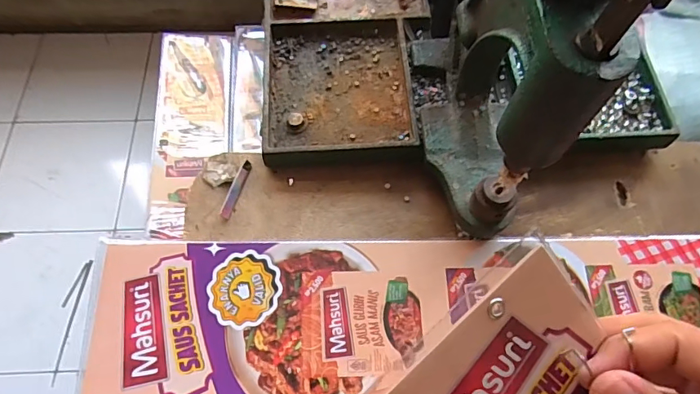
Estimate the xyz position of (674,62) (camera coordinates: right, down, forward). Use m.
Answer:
(0.727, -0.302, 1.043)

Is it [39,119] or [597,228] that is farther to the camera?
[39,119]

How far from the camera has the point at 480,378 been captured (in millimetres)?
199

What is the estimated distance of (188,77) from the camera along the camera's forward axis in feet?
3.097

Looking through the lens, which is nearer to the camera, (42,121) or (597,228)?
(597,228)

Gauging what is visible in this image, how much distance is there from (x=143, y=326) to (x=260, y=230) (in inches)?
4.32

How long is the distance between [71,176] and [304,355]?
1201 millimetres

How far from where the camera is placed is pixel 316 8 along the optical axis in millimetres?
473

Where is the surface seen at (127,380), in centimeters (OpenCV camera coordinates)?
(-15.5, 12.8, 32.6)

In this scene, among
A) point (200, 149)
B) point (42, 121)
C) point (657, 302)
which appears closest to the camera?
point (657, 302)

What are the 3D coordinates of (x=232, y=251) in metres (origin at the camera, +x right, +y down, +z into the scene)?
(-0.091, 0.043, 0.364)

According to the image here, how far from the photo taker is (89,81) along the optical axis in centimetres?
139.2

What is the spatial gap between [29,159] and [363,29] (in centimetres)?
120.8

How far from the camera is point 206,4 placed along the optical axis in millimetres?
1469

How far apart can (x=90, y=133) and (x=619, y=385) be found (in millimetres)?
1428

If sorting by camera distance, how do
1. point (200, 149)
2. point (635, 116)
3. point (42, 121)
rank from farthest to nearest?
point (42, 121) → point (200, 149) → point (635, 116)

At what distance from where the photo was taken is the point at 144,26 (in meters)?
1.487

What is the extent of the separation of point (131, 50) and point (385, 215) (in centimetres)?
134.5

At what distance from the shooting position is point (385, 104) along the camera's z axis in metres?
0.421

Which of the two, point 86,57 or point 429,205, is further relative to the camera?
point 86,57

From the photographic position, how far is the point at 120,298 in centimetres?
34.7

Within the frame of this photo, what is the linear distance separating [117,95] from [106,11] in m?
0.277

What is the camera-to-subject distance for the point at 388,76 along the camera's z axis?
1.426 ft
